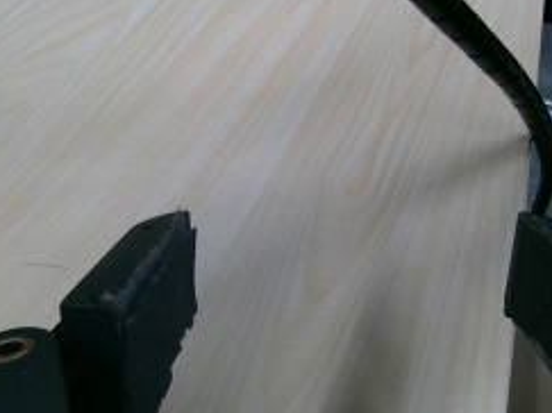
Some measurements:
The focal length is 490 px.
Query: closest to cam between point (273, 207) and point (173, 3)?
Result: point (273, 207)
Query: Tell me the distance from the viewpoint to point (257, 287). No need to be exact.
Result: 17 centimetres
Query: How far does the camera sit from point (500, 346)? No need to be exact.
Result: 16 centimetres
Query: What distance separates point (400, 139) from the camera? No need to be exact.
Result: 22 centimetres
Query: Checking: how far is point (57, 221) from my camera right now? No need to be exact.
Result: 20 centimetres
